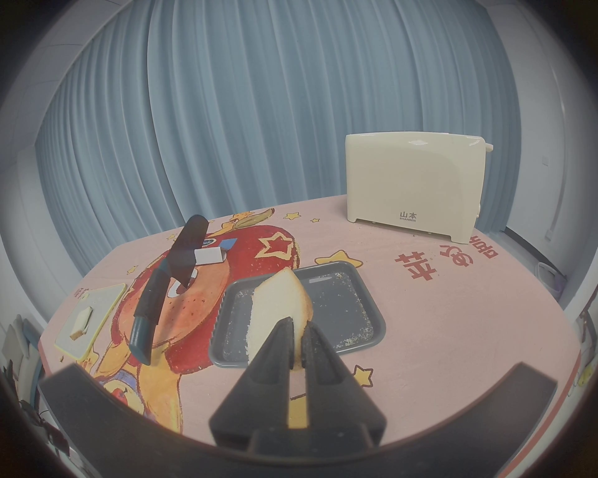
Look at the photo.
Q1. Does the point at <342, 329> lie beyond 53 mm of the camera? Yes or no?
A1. Yes.

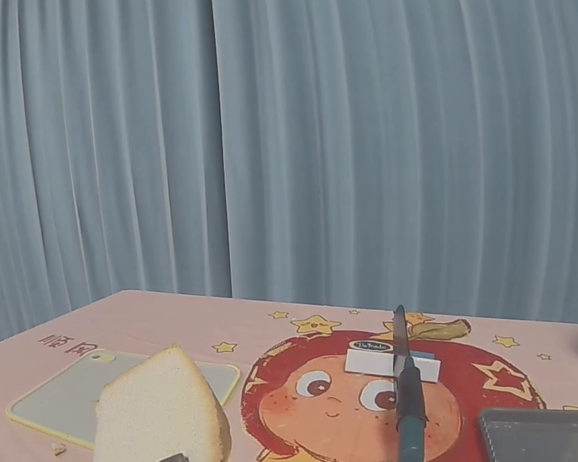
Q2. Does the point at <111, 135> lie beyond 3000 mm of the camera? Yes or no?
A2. No.

